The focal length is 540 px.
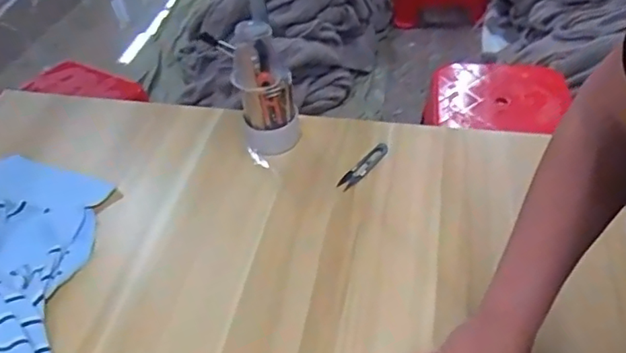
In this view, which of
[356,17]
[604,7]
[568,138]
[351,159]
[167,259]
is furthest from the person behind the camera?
[356,17]

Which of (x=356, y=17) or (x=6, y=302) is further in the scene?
(x=356, y=17)

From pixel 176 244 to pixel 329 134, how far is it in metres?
0.282

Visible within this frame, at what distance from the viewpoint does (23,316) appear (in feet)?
1.929

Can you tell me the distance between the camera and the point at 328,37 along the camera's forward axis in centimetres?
213.2

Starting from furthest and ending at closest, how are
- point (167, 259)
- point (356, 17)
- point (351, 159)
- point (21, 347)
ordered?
1. point (356, 17)
2. point (351, 159)
3. point (167, 259)
4. point (21, 347)

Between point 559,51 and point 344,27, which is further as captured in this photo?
point 344,27

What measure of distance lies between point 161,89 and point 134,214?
142.5cm

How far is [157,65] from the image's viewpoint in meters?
2.398

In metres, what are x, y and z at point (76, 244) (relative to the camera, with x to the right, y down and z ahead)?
(-0.301, 0.087, 0.687)

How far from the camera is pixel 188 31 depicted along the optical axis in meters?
2.436

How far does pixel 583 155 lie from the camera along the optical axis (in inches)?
15.76

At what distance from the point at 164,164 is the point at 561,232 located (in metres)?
0.575

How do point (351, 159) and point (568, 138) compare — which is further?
point (351, 159)

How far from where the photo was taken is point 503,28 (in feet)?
7.814

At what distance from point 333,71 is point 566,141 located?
68.68 inches

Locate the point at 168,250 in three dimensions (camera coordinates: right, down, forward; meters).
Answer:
(-0.188, 0.097, 0.704)

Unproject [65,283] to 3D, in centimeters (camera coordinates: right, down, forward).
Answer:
(-29.7, 12.8, 65.0)

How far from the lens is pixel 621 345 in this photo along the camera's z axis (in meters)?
0.551

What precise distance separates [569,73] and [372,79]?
2.397ft

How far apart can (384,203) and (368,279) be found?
4.90 inches

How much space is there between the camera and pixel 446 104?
1.253 metres

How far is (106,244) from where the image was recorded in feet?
2.294
